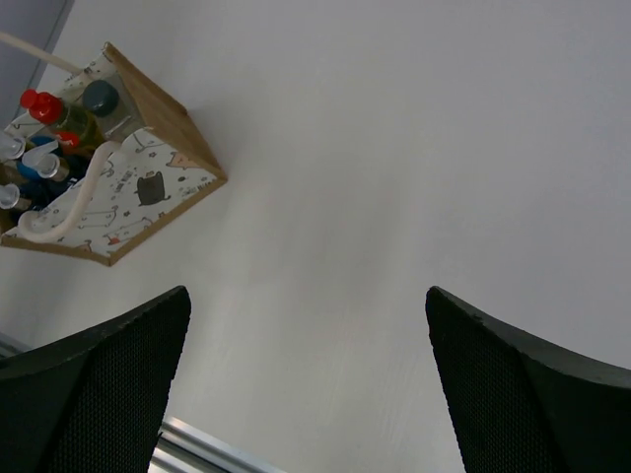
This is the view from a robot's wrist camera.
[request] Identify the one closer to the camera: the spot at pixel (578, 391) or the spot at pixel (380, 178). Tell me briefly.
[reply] Should be the spot at pixel (578, 391).
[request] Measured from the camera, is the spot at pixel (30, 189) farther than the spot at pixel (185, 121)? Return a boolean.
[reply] false
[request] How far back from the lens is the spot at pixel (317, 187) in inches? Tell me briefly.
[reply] 19.9 inches or so.
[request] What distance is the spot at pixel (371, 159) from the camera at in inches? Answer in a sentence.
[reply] The camera is 19.5 inches from the spot at pixel (371, 159).
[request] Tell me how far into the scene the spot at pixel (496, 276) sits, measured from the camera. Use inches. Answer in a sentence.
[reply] That's 17.0 inches.
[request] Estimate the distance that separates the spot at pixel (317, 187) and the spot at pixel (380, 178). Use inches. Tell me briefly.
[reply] About 3.2 inches.
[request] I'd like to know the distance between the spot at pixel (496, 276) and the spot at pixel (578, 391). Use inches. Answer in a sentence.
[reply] They're about 15.8 inches apart.
